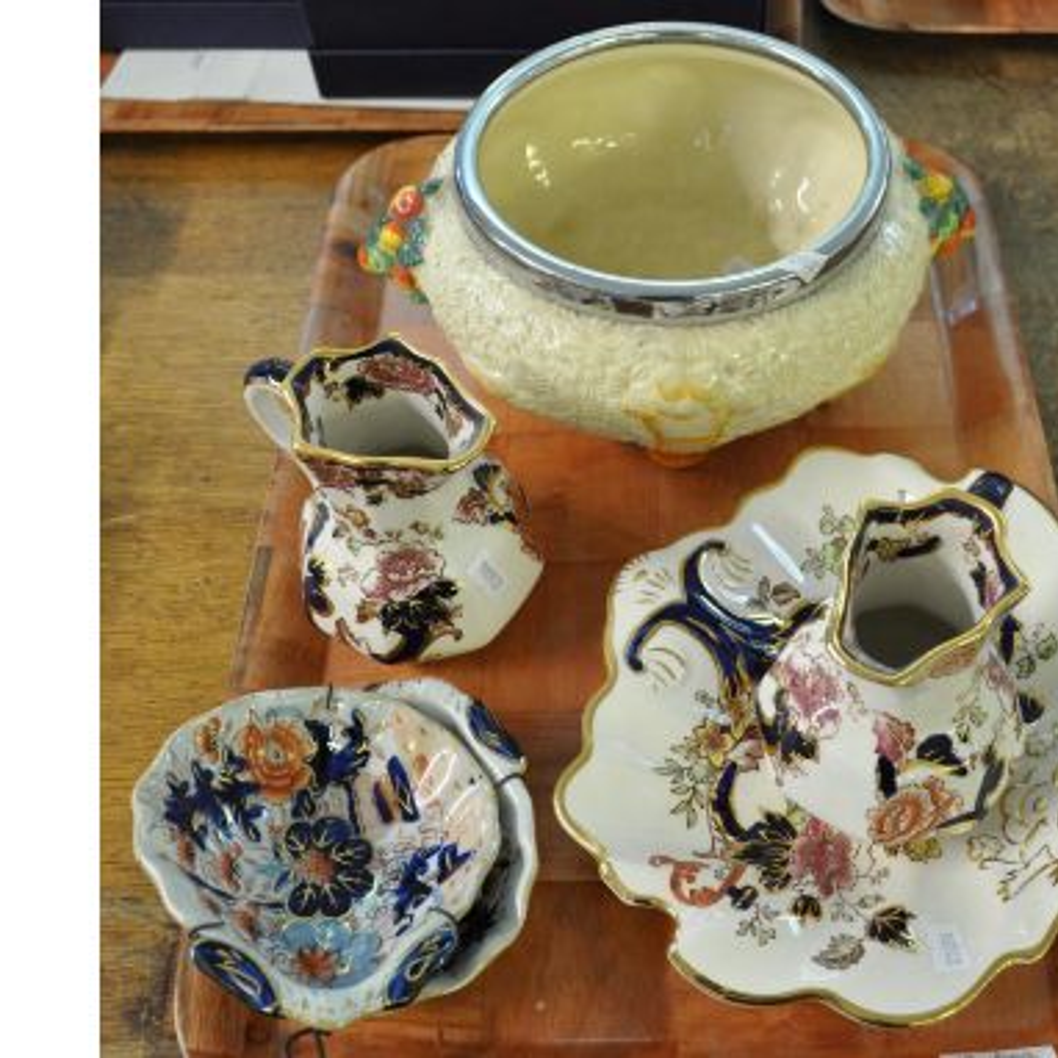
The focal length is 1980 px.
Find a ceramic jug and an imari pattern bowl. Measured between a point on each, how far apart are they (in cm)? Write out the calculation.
Ceramic jug: pixel (901, 677), depth: about 70.6 cm
Imari pattern bowl: pixel (793, 859), depth: about 79.1 cm
Offset in the image plane: about 8.6 cm
Depth offset = 79.1 - 70.6 = 8.5 cm
Distance = sqrt(offset in the image plane^2 + depth offset^2) = sqrt(8.6^2 + 8.5^2) = 12.1 cm
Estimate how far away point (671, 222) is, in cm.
100.6
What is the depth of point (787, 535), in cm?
86.2
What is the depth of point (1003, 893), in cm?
77.4
